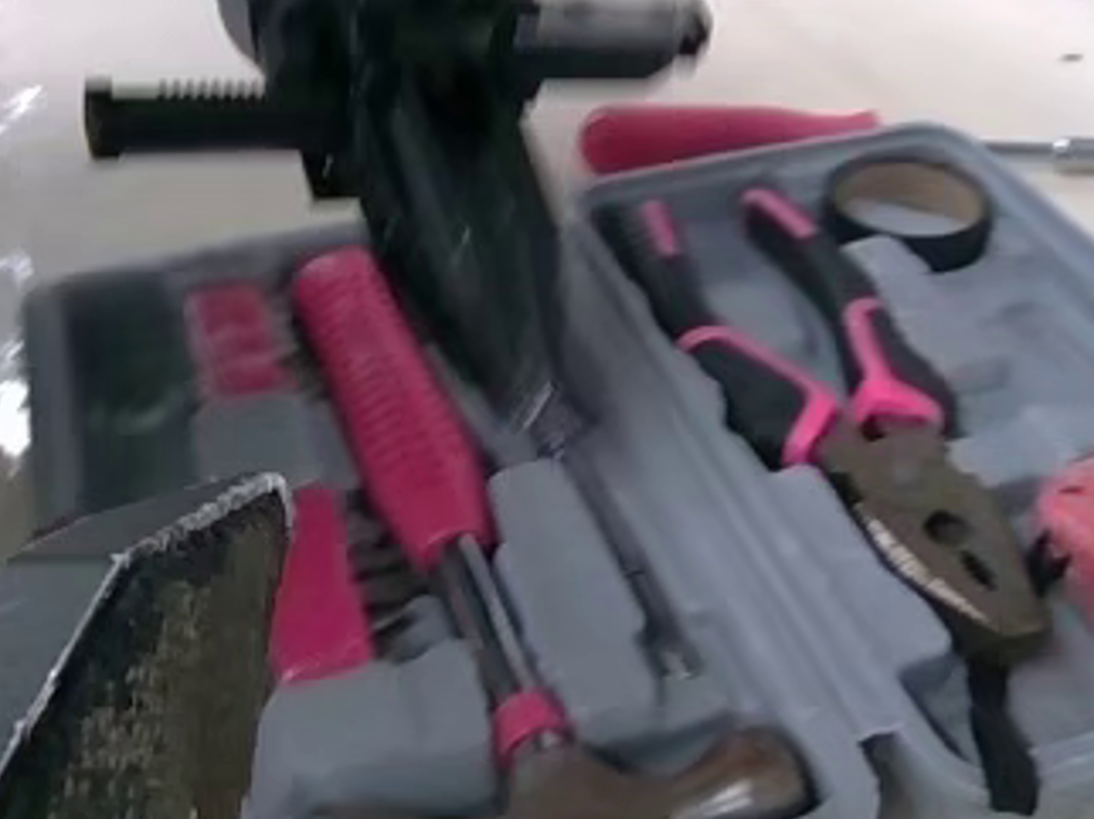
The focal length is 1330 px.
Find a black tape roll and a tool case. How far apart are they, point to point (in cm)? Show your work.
Black tape roll: at (925, 205), depth ≈ 34.8 cm
Tool case: at (1075, 351), depth ≈ 30.0 cm
Offset in the image plane ≈ 4.7 cm
Depth offset = 34.8 - 30.0 = 4.8 cm
Total distance = √(offset in the image plane² + depth offset²) = √(4.7² + 4.8²) = 6.7 cm
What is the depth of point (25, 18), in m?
0.47
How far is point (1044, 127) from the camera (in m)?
0.40
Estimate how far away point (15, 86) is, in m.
0.43
